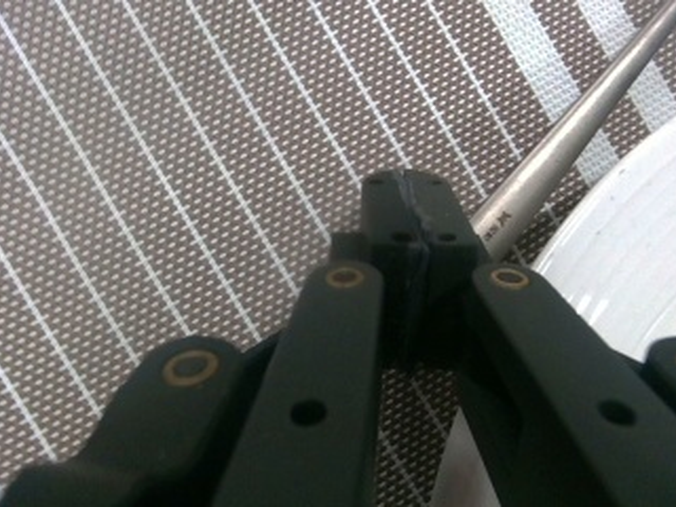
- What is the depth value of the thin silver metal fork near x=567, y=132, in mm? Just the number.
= 109
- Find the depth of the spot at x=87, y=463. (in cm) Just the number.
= 4.6
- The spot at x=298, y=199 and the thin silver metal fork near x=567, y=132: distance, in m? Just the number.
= 0.068
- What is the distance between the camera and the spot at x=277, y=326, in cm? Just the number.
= 10.5
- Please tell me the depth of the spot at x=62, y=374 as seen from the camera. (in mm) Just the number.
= 103
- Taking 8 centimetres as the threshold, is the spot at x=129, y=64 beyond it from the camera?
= Yes
